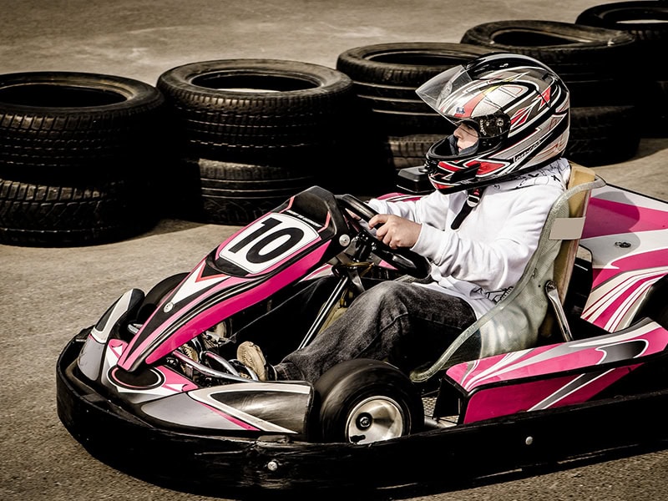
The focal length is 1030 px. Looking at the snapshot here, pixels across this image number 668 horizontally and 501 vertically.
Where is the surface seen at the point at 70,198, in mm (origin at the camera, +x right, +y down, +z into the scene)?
(-1198, -237, 4668)

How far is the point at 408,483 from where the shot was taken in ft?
9.07

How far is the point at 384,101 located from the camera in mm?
5426

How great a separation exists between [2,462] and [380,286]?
1197 mm

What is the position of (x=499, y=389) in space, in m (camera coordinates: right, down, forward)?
(0.46, 0.38, 2.83)

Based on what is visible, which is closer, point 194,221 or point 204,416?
point 204,416

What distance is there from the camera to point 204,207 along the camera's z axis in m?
5.15

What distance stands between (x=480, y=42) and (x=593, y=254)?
10.5 ft

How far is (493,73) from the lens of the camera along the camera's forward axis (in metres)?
3.22

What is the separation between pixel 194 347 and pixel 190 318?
21 cm

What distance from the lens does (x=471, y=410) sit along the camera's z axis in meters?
2.81

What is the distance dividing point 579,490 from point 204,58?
20.1ft

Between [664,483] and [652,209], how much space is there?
1050mm

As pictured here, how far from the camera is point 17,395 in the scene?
11.0 ft

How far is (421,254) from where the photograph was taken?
10.0 ft

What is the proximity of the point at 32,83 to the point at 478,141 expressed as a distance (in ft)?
9.43

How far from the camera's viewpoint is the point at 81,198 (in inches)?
184

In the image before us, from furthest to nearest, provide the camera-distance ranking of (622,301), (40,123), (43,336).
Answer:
1. (40,123)
2. (43,336)
3. (622,301)

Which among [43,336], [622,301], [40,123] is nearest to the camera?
[622,301]

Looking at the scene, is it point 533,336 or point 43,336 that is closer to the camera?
point 533,336

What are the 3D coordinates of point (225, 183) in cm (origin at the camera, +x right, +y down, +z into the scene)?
(-54, -33, 504)

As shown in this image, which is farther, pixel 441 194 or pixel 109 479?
pixel 441 194

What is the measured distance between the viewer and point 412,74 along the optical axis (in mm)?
5383
